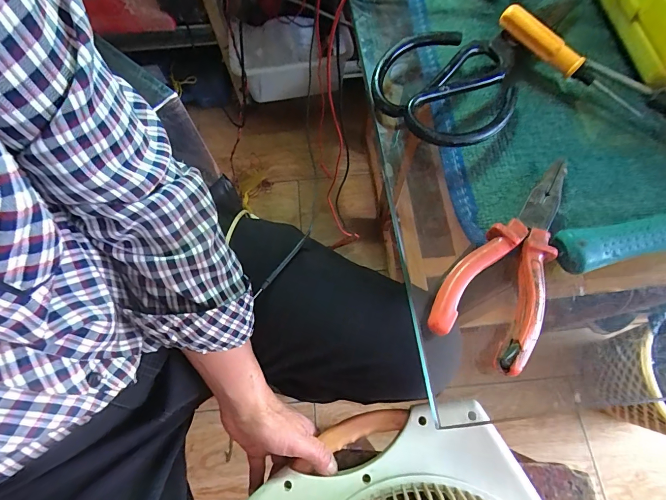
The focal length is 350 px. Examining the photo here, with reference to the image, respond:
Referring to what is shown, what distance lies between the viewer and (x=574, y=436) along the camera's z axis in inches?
28.92

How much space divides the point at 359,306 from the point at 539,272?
189mm

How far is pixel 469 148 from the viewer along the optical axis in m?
0.23

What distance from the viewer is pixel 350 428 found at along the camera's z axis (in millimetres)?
396

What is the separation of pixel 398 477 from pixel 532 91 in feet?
1.22

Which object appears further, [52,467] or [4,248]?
[52,467]

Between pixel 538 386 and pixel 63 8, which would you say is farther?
pixel 538 386

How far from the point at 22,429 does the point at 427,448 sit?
0.35 metres

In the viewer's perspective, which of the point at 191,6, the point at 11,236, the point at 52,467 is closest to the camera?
the point at 11,236

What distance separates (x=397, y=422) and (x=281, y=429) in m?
0.13

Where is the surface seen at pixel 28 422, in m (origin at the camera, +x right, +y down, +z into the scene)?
(-0.194, 0.110, 0.220)

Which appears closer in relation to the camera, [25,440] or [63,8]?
[63,8]

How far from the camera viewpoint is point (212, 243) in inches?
12.04

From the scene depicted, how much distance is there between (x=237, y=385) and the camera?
1.158 feet

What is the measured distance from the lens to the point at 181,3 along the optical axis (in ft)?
1.91

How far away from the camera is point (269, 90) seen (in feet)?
2.29

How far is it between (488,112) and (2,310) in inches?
12.80

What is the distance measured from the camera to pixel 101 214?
0.814ft

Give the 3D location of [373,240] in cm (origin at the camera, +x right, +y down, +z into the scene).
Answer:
(10.2, -2.4, 87.0)

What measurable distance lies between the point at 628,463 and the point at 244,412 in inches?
32.46

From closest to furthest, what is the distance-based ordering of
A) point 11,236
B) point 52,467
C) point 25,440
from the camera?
point 11,236, point 25,440, point 52,467

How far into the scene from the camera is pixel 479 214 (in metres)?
0.23

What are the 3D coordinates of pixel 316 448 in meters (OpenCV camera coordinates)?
(-0.018, 0.211, 0.368)
